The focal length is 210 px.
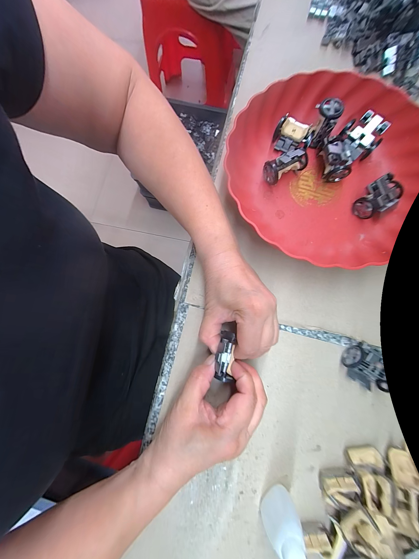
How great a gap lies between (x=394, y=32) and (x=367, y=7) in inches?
2.40

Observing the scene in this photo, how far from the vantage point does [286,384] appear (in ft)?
0.78

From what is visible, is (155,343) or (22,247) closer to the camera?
(22,247)

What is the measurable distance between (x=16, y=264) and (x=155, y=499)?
8.42 inches

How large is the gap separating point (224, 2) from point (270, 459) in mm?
1196

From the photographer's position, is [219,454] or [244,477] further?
[244,477]

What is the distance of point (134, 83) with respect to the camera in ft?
0.64

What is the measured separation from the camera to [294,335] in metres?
0.25

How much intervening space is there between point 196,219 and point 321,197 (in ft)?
0.60

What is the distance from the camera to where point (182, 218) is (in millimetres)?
223

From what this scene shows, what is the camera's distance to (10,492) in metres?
0.12

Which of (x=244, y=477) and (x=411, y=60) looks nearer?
(x=244, y=477)

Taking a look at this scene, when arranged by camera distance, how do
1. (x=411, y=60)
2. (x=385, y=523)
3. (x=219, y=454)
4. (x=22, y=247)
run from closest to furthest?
(x=22, y=247) → (x=219, y=454) → (x=385, y=523) → (x=411, y=60)

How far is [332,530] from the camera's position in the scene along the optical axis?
211mm

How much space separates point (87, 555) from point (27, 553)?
0.155ft

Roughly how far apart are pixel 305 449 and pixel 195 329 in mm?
176

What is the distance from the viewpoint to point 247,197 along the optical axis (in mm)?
273

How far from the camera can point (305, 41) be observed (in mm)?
342

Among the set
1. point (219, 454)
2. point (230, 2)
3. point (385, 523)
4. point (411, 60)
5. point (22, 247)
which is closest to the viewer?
point (22, 247)

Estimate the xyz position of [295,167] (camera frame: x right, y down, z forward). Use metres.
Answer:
(0.111, -0.147, 0.270)

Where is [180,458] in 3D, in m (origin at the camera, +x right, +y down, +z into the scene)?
(-0.025, 0.149, 0.174)

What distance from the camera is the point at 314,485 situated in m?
0.22

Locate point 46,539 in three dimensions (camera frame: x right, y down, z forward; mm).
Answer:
(-132, 210, 169)
